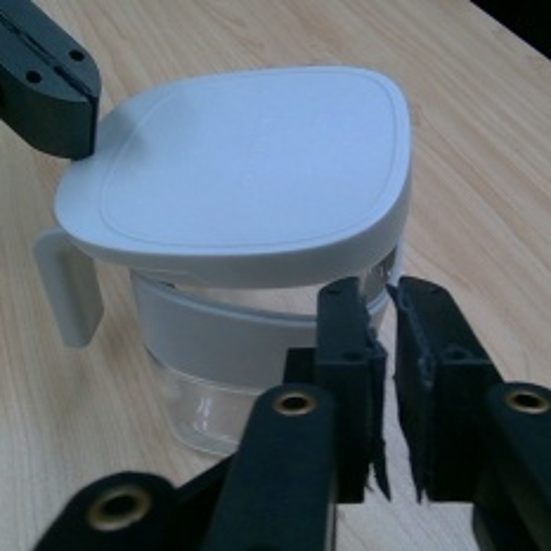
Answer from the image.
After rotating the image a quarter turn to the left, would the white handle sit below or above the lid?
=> below
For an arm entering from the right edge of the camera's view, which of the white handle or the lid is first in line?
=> the lid
